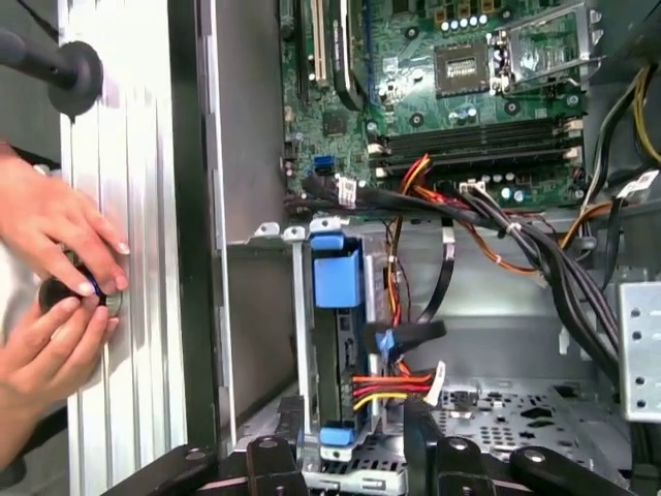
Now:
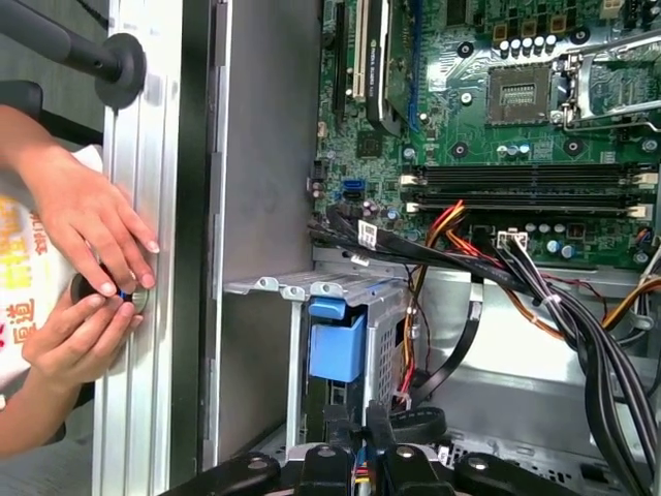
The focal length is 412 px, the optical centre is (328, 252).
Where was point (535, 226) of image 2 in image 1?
[490, 177]
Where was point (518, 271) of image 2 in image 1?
[483, 208]
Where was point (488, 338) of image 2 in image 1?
[459, 290]
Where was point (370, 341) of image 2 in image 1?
[367, 268]
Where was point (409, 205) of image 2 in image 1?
[378, 169]
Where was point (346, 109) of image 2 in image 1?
[310, 93]
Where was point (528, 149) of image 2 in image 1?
[475, 112]
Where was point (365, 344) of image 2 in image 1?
[363, 272]
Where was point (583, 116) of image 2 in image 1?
[516, 80]
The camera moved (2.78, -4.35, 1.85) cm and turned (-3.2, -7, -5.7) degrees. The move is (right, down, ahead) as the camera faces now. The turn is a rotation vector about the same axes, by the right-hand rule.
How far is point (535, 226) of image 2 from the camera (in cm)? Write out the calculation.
Match in image 1: (490, 177)
Lens distortion: small
Corrected for the turn = (490, 177) rotated by (3.2, 7, 5.7) degrees = (562, 168)
Shift in y = 168 − 226 = -58 px
Pixels from centre = 168 − 252 = -84 px
Depth = (focal length × move down − pixels from centre × move ahead) ÷ shift = (412 × (-4.35) − (-84) × 1.85) ÷ (-58) = (-1792.2 − (-155.4)) ÷ (-58) = -1636.8 ÷ (-58) = 28.2 cm
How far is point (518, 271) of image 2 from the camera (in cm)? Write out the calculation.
Match in image 1: (483, 208)
Lens distortion: small
Corrected for the turn = (483, 208) rotated by (3.2, 7, 5.7) degrees = (550, 201)
Shift in y = 201 − 271 = -70 px
Pixels from centre = 201 − 252 = -51 px
Depth = (focal length × move down − pixels from centre × move ahead) ÷ shift = (412 × (-4.35) − (-51) × 1.85) ÷ (-70) = (-1792.2 − (-94.35)) ÷ (-70) = -1697.85 ÷ (-70) = 24.3 cm
